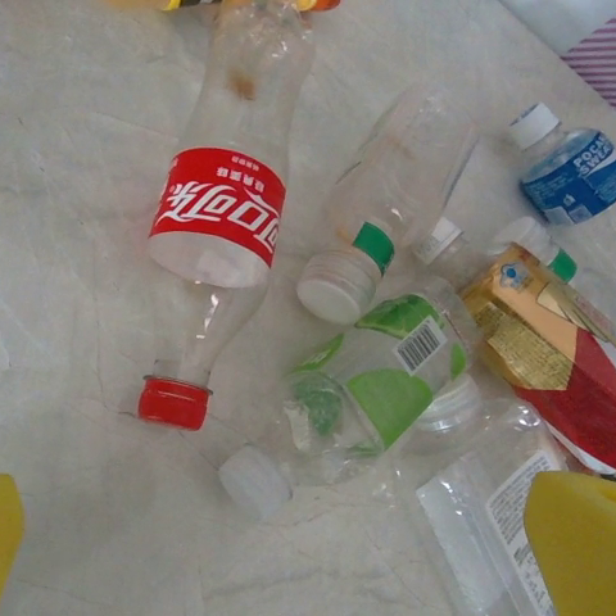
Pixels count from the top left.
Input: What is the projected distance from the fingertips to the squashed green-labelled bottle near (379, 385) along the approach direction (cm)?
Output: Around 13.5 cm to go.
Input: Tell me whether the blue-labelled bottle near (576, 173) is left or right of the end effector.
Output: My answer: right.
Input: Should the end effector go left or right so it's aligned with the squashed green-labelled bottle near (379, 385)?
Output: Right, I think.
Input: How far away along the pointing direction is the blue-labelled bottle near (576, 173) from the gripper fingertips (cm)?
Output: 30.1 cm forward.
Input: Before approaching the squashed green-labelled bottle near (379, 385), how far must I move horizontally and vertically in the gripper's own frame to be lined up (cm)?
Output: Shift 5.3 cm right and 6.7 cm down.
